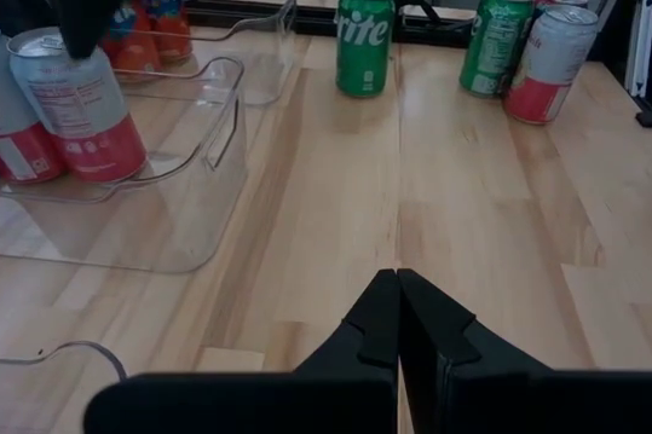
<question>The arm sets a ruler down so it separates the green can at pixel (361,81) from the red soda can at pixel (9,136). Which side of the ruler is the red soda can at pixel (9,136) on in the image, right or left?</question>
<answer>left</answer>
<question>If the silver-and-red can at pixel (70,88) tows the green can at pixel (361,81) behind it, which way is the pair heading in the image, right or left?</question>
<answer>left</answer>
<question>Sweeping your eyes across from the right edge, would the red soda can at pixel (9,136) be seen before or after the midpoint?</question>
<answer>after</answer>
